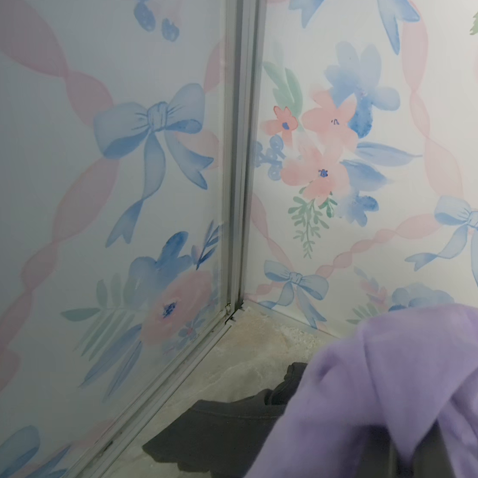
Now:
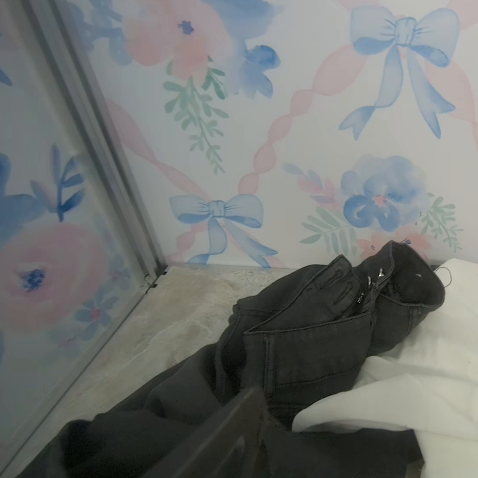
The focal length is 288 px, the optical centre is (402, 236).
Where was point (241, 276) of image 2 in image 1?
[294, 333]
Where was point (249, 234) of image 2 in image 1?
[310, 301]
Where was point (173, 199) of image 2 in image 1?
[268, 262]
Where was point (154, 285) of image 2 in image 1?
[232, 318]
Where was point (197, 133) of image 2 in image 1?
[302, 230]
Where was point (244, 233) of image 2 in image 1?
[307, 300]
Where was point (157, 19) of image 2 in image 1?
[307, 163]
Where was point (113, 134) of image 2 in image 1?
[247, 214]
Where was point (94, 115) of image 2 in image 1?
[243, 205]
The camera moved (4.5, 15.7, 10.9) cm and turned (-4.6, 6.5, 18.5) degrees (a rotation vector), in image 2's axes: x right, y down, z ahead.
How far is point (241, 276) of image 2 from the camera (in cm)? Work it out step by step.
Match in image 1: (294, 333)
Lens distortion: small, but non-square pixels can throw off triangulation
Depth by eye ≈ 49.7 cm
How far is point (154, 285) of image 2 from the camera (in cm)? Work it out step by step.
Match in image 1: (232, 318)
Lens distortion: small, but non-square pixels can throw off triangulation
Depth by eye ≈ 47.5 cm
